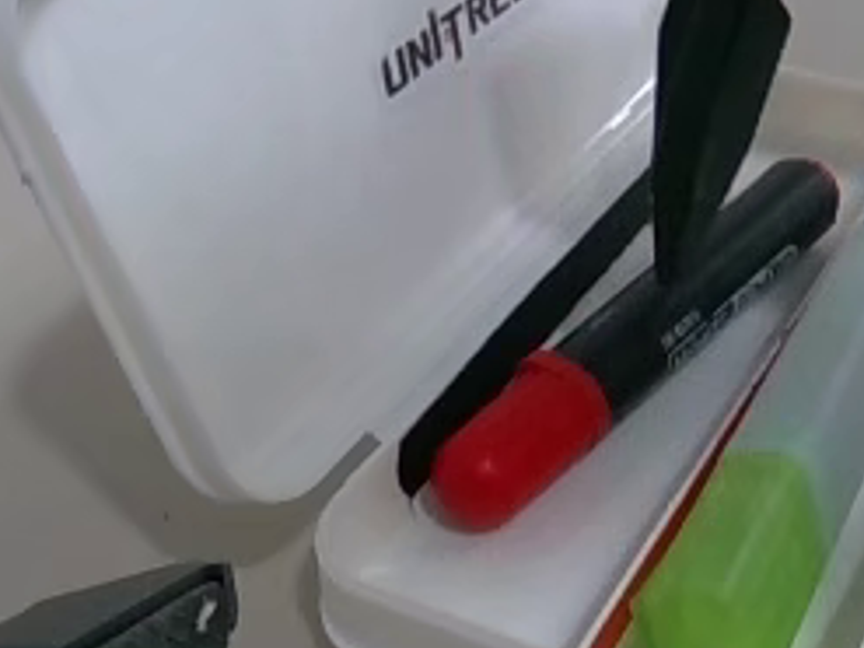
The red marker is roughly 0.014 meters across.
